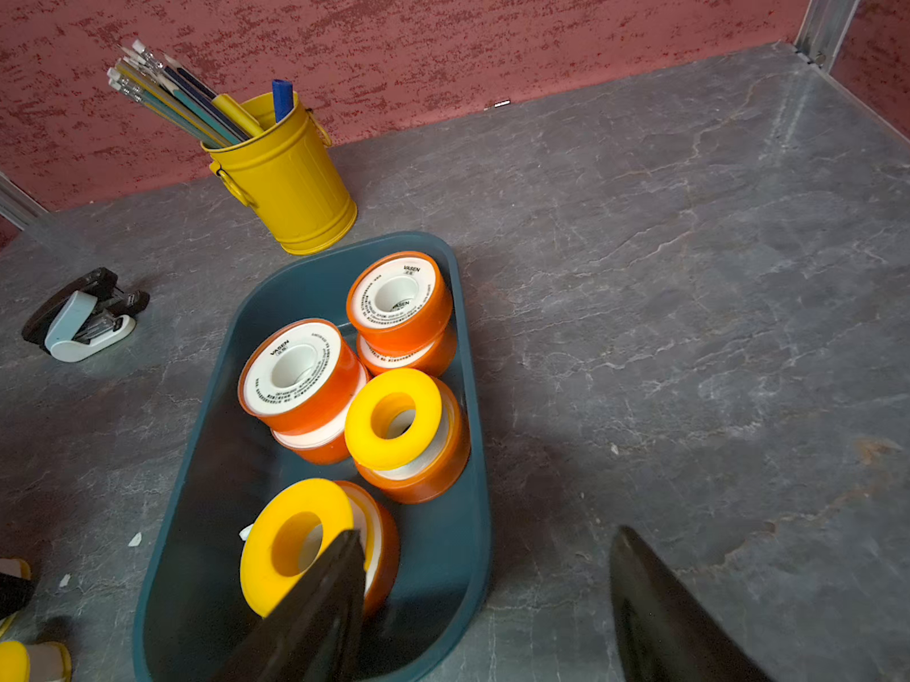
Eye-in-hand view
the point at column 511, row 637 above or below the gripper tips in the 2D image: below
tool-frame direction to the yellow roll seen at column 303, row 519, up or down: down
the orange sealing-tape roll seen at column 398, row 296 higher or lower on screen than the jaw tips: higher
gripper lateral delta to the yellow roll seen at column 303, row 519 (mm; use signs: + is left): 93
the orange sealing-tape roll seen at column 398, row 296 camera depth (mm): 282
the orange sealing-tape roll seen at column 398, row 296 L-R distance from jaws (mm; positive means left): 62
